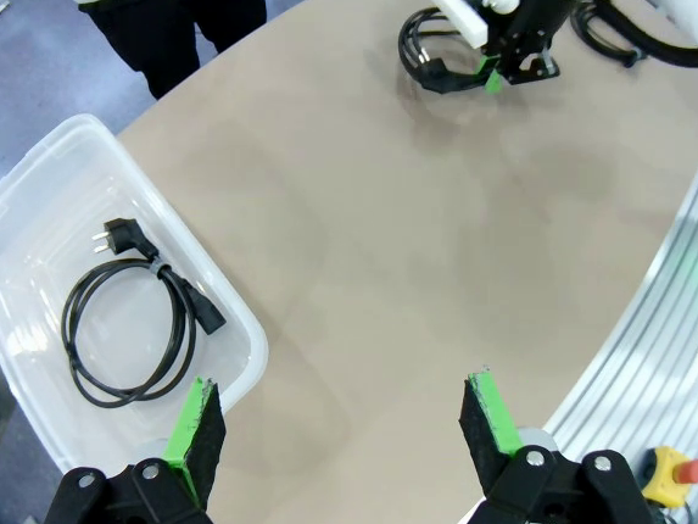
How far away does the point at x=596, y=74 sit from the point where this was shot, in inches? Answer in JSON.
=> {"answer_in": 21.7}
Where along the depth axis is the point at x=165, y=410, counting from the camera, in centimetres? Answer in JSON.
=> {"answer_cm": 39.9}
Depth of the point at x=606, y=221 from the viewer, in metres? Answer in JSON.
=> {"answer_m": 0.478}
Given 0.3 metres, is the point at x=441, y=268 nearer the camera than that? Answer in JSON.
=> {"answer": false}
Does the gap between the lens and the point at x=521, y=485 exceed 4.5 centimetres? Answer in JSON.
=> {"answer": true}
